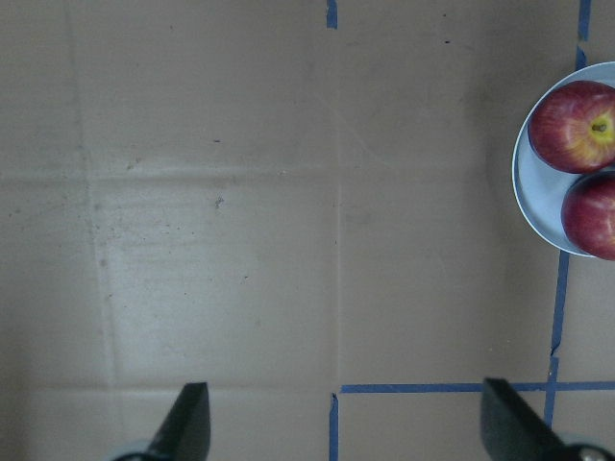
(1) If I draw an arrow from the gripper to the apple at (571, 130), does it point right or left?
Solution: right
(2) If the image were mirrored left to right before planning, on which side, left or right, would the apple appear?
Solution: left
